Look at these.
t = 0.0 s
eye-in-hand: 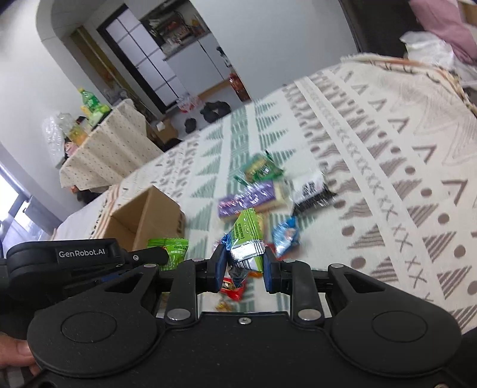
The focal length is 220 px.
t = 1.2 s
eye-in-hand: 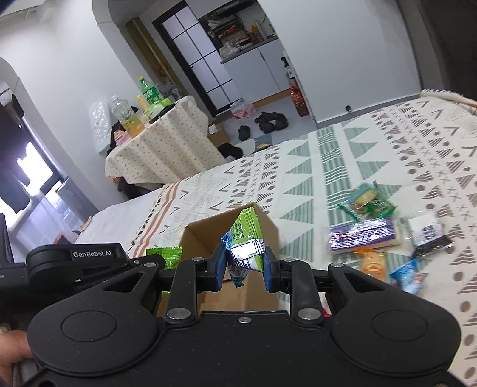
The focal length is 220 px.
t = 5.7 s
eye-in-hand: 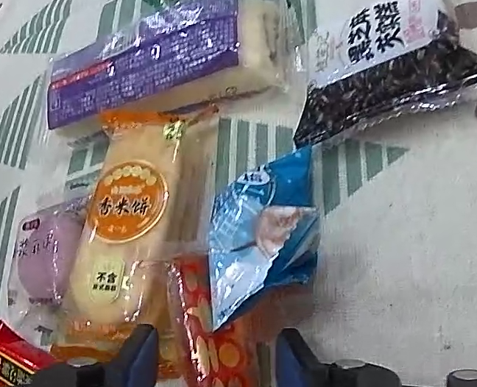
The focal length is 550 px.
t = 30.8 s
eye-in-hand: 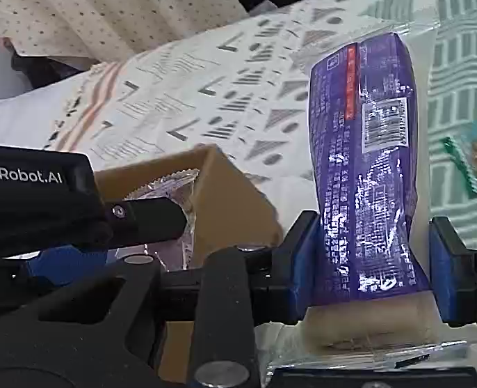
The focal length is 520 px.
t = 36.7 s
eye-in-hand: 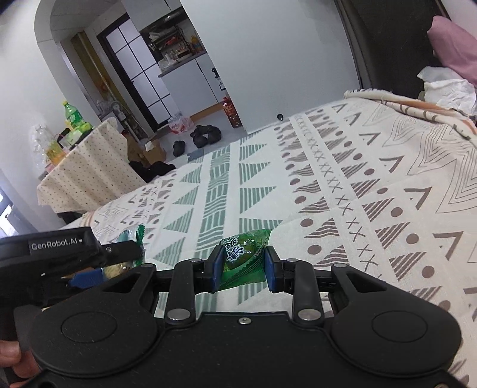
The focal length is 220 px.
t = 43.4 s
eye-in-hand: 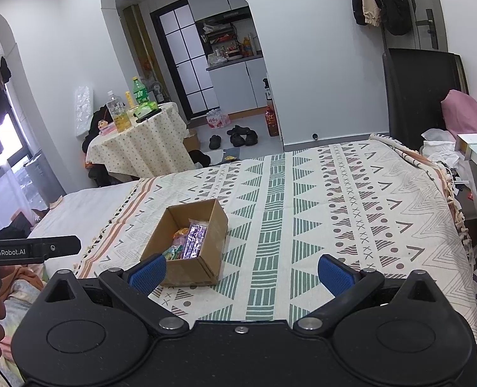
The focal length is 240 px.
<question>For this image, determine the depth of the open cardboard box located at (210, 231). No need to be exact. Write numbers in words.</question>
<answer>forty-nine centimetres</answer>
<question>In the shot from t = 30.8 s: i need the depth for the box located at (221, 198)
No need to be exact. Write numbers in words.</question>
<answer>thirty-two centimetres</answer>
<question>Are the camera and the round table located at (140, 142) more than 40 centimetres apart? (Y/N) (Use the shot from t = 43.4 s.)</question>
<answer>Y</answer>
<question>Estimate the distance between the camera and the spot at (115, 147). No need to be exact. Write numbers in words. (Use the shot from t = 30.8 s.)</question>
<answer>sixty-seven centimetres</answer>
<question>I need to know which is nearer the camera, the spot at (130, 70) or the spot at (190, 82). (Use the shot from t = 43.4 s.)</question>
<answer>the spot at (130, 70)</answer>
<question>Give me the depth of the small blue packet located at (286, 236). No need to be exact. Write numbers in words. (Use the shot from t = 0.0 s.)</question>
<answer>twenty-six centimetres</answer>
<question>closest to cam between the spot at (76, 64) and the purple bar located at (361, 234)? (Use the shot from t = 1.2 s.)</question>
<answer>the purple bar located at (361, 234)</answer>
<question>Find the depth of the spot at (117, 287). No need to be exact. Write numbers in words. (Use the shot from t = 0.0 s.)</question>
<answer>seven centimetres</answer>
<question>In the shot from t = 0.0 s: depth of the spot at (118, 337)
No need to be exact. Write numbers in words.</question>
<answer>four centimetres</answer>
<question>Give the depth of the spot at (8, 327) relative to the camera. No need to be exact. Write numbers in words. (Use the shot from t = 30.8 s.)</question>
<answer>seven centimetres</answer>
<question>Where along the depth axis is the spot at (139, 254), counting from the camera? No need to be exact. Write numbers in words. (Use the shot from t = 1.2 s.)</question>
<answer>sixty-one centimetres</answer>
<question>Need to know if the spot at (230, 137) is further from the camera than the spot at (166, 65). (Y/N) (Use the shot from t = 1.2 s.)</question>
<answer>N</answer>
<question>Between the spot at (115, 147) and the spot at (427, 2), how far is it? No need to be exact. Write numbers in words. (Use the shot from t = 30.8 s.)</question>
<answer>forty-three centimetres</answer>
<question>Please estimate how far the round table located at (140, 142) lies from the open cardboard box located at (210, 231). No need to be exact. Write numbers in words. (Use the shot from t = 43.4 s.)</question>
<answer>eighty-one centimetres</answer>
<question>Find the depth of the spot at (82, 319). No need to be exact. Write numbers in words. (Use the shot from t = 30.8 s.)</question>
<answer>nine centimetres</answer>
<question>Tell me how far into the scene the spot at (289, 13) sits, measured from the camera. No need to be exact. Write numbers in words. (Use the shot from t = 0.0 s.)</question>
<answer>one hundred seven centimetres</answer>
